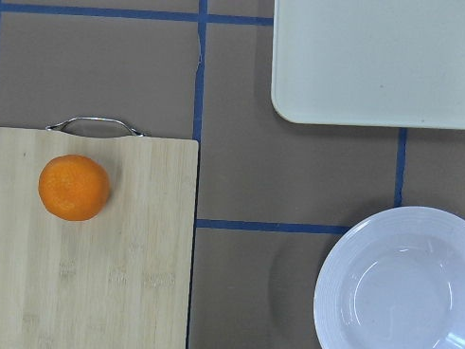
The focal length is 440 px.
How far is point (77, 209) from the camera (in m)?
0.446
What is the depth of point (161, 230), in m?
0.511
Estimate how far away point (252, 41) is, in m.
0.517
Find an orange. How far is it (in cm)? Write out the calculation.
Position in the image: (74, 187)
Edge pixels: (38, 188), (110, 188)
Apparent size = 110 - 38 = 72 px
Physical size ≈ 7.4 cm
Distance = focal length × physical size / apparent size = 440 × 7.4 / 72 = 45.2 cm
